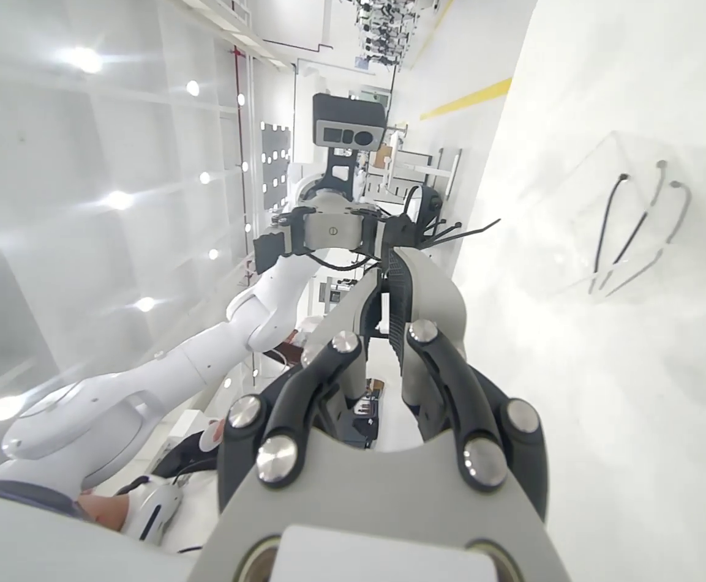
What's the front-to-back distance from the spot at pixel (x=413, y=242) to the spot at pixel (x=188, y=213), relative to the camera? Approx. 4.680 m
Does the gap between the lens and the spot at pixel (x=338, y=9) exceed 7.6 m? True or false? False
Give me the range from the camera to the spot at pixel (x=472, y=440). Approx. 0.060 m
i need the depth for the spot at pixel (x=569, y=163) Approx. 0.237 m
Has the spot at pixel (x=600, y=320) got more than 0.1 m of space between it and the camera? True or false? True
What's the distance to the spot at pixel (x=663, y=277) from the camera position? Approx. 0.153 m
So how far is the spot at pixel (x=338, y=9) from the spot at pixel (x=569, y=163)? Approx. 6.882 m
